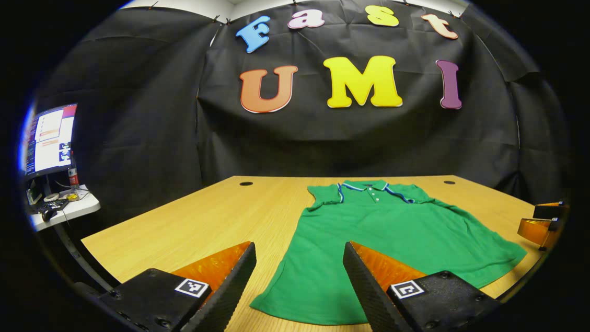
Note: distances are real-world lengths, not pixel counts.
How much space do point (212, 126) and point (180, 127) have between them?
0.185 meters

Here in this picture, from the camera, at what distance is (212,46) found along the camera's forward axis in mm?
652

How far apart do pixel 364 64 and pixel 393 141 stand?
16.36 inches

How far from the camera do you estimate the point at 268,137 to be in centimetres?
73.0

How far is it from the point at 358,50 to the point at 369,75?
0.152 m

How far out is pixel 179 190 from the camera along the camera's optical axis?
28.58 inches

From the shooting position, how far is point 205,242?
0.267 meters

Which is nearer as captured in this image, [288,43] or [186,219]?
[186,219]

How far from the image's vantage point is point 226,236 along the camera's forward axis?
0.298 metres

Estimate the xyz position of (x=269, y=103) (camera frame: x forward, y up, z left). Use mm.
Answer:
(689, 314, 113)

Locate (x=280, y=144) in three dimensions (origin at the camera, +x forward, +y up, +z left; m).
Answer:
(0.732, 0.107, 0.063)

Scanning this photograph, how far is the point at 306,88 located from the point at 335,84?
127 mm

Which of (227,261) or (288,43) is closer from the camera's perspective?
(227,261)

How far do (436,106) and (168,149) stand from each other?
1.335 m

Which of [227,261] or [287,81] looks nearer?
[227,261]

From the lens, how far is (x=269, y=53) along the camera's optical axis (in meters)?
0.637

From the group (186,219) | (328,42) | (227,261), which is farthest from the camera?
(328,42)

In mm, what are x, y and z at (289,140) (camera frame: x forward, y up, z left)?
(711, 125, 23)

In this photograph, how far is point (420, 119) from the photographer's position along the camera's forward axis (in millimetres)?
585

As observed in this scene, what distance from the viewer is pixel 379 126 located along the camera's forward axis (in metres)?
0.628

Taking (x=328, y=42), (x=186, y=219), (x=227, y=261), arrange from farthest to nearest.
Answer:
1. (x=328, y=42)
2. (x=186, y=219)
3. (x=227, y=261)

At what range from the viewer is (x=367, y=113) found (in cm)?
62.3

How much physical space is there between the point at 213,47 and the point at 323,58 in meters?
0.651
